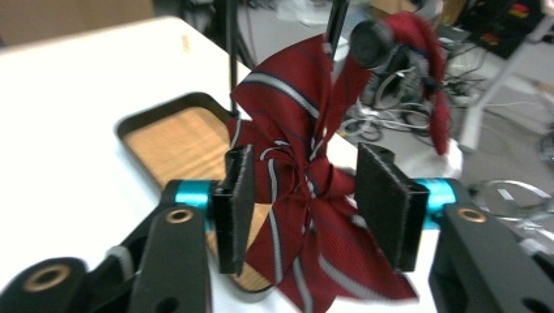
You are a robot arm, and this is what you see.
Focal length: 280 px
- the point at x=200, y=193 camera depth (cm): 7.5
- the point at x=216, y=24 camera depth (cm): 121.4
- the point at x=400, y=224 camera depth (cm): 7.1
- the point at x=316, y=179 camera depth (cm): 12.2
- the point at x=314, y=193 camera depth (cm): 12.2
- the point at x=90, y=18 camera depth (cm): 159.0
